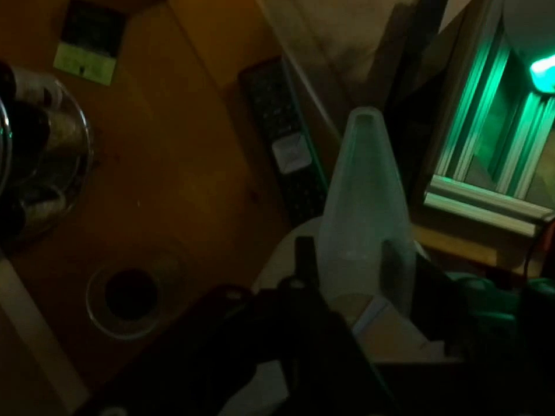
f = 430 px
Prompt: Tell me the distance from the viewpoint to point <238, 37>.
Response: Maybe 45.0 cm.

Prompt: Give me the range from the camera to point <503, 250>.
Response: Roughly 52.5 cm.

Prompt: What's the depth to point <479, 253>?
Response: Roughly 53.1 cm.

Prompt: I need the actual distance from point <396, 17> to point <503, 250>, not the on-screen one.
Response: About 98.4 cm.

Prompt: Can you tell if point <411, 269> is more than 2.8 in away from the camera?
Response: Yes.

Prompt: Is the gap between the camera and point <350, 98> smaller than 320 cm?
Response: Yes.

